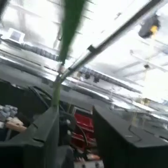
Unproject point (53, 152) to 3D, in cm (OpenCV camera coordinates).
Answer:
(-1.7, 3.9, 8.4)

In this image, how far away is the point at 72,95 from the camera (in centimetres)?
492.6

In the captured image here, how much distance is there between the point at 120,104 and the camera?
16.847 ft

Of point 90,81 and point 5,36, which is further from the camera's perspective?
point 90,81

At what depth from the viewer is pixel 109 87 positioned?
4975mm

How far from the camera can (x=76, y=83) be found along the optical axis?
488.6 cm

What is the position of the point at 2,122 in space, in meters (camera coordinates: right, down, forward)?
(-1.289, 0.613, 2.219)

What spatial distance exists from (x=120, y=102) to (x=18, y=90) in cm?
328.6

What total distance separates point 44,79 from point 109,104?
2.316m

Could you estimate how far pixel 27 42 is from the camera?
367.7 cm

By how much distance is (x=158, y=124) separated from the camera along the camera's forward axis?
5.461m

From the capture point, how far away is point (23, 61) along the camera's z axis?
4.421 m

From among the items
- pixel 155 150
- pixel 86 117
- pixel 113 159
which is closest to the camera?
pixel 155 150

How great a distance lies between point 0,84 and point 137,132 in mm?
4957

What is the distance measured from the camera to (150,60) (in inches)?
126.09

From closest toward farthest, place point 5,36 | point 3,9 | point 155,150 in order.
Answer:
point 155,150 → point 3,9 → point 5,36

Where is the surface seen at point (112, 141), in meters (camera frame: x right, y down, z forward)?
(0.013, 0.027, 0.074)

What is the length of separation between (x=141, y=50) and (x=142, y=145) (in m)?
3.290

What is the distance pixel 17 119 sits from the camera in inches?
108.05

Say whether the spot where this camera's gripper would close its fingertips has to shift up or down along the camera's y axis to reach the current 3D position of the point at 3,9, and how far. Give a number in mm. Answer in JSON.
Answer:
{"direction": "up", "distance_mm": 254}

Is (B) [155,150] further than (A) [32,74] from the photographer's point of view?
No

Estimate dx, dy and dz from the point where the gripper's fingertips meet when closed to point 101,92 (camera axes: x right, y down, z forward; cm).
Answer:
(55.1, 26.2, 494.5)

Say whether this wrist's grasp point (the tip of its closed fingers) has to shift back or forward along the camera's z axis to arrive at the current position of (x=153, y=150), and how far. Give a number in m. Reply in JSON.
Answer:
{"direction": "back", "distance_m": 0.059}

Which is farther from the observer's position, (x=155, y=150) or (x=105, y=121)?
(x=105, y=121)

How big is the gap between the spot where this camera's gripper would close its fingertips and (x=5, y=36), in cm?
384.5

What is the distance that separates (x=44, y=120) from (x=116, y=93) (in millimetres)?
5179
